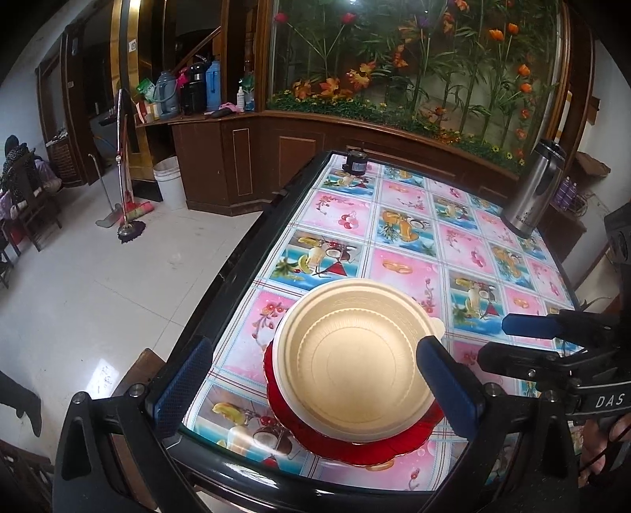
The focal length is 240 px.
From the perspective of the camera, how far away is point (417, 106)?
1055 mm

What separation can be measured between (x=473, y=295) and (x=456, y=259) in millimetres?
87

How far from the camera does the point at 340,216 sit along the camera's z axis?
1.545ft

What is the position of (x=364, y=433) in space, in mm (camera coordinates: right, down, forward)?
(37, 124, 146)

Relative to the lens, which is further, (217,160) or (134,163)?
(134,163)

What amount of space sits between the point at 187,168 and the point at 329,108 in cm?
102.1

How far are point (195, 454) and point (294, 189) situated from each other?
518 mm

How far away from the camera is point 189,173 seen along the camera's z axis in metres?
1.44

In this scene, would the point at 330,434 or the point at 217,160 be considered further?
the point at 217,160

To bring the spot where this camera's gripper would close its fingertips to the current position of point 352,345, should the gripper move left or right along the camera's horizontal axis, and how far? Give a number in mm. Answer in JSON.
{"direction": "right", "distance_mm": 37}

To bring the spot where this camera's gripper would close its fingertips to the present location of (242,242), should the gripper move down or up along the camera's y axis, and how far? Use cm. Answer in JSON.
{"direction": "up", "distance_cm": 7.6}

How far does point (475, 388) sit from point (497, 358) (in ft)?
0.23

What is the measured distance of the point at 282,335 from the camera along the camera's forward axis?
0.19 metres

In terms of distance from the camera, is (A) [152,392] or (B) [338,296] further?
(B) [338,296]

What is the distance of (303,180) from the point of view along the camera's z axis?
56.0 cm

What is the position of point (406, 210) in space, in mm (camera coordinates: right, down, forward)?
(208, -127, 515)

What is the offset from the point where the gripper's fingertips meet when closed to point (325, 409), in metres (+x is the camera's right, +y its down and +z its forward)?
(0.009, 0.086, 0.048)

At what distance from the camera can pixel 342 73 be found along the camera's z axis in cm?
101.0

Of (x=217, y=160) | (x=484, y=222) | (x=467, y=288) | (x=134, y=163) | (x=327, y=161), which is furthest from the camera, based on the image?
(x=134, y=163)

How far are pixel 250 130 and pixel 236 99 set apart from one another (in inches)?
9.27

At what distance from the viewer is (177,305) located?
110.9cm

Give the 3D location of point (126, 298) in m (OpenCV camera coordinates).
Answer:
(-1.094, 0.188, 1.085)

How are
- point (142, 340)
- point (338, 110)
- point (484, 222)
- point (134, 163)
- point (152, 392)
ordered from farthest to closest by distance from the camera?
point (134, 163)
point (338, 110)
point (142, 340)
point (484, 222)
point (152, 392)

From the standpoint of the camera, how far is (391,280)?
0.37 meters

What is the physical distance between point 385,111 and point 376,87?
153mm

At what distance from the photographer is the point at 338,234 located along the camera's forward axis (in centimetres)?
43.2

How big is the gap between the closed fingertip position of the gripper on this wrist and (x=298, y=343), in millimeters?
84
